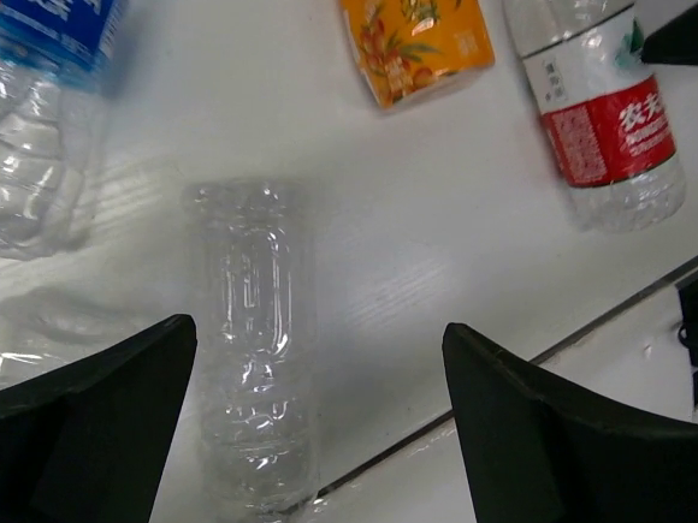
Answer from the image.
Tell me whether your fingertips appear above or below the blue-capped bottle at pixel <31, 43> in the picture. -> below
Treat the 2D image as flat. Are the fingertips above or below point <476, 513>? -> above
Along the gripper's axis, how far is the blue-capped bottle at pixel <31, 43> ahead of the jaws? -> about 8.9cm
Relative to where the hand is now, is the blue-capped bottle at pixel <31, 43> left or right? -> left
